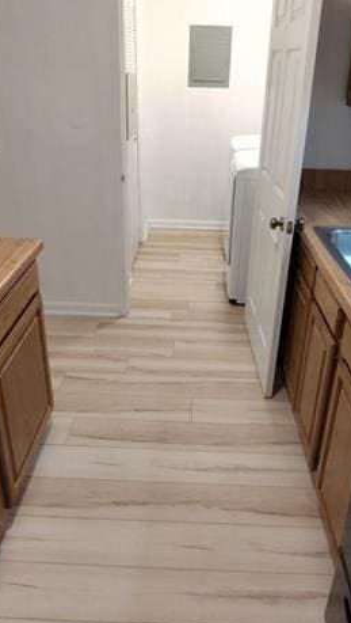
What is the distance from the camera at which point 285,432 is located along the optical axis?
87.4 inches

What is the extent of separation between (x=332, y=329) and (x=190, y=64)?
11.0 ft

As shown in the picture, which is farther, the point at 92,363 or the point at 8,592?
the point at 92,363

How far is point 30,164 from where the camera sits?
9.23 feet

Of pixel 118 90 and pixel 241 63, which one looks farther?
pixel 241 63

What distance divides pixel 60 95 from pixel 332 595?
103 inches

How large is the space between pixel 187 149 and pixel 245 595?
371 cm

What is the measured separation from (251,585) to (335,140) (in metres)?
2.22

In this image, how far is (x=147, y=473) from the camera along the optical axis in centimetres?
202

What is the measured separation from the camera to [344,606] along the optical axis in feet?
4.11

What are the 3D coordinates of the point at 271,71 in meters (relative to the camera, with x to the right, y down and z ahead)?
(0.49, -1.23, 2.31)

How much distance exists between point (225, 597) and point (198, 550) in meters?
0.18

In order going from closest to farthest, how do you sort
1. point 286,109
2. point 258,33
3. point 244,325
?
point 286,109 < point 244,325 < point 258,33

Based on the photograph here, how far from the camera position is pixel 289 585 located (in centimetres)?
160

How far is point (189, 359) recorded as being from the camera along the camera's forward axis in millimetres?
2739

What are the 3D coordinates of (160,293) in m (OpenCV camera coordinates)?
(-0.10, -0.14, 3.46)

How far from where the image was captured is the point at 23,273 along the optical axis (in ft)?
5.71

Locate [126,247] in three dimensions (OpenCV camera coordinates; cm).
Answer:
(-32, -43, 312)

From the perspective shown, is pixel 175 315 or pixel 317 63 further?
pixel 175 315

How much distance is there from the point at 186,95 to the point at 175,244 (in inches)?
53.4

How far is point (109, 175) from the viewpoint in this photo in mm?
2813

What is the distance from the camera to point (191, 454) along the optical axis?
211 cm

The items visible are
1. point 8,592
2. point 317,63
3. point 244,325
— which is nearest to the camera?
point 8,592
